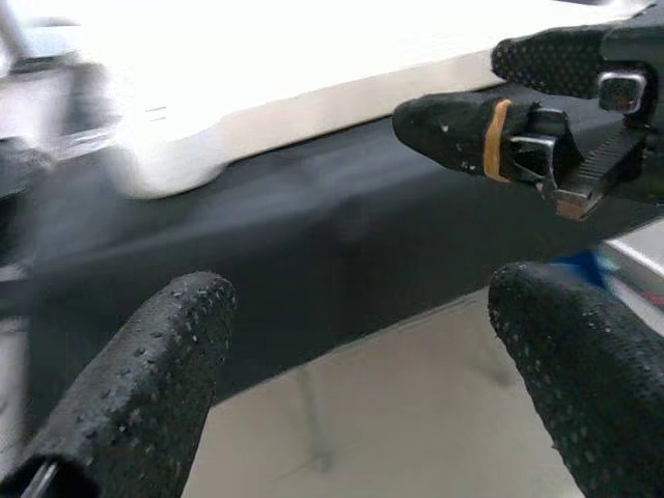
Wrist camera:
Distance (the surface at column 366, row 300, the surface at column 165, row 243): 125 mm
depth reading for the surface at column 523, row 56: 196 mm
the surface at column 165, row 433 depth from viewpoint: 62 mm
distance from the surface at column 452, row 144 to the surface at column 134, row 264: 167 mm
